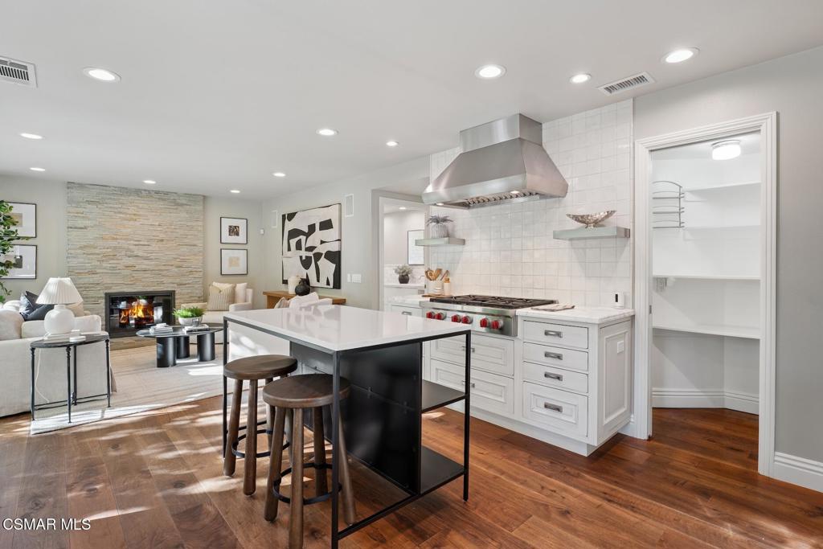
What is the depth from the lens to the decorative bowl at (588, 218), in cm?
274.9
